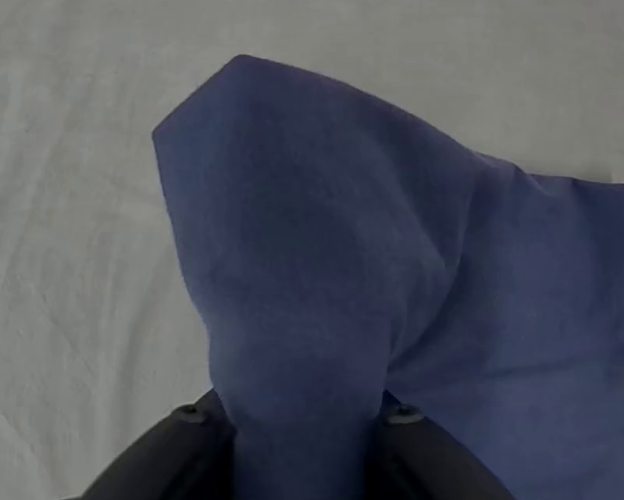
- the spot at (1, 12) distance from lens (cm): 27.9
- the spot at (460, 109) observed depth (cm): 21.9
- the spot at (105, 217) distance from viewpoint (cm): 21.6
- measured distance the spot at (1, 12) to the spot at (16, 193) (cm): 19.9
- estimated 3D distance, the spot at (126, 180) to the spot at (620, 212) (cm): 25.5
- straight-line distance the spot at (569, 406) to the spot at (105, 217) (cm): 24.3
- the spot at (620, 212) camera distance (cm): 18.5
